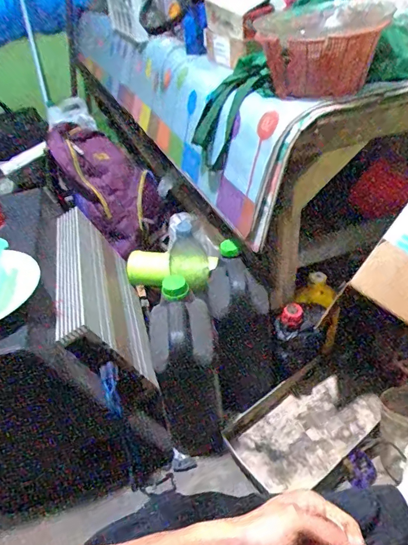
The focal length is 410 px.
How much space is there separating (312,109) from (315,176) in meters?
0.12

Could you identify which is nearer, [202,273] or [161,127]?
[202,273]

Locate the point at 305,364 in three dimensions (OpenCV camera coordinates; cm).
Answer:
(21.6, 19.5, 86.4)

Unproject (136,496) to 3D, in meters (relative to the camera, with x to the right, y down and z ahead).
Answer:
(-0.132, 0.439, 0.796)

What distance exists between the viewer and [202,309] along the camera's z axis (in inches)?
30.28

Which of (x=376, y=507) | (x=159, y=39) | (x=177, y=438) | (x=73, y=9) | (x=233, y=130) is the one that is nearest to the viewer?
(x=376, y=507)

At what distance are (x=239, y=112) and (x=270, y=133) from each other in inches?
4.11

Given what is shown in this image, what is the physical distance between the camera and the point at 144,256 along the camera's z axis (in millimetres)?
986

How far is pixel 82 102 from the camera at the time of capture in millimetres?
1869

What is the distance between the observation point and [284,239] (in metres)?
0.77

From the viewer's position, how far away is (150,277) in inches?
40.01

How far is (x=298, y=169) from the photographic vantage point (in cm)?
67.4

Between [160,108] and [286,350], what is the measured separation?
73.3cm

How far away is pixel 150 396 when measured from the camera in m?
0.77

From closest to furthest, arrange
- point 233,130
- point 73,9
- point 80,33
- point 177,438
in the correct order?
point 233,130 → point 177,438 → point 73,9 → point 80,33

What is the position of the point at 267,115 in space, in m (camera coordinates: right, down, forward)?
(0.102, -0.252, 0.651)

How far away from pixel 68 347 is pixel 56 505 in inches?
13.78

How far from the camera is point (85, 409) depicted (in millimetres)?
717

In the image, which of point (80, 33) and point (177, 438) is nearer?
point (177, 438)

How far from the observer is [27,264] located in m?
0.68

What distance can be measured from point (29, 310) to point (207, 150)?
463 mm

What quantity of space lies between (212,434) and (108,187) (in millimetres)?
734

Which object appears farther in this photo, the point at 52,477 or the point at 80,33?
the point at 80,33
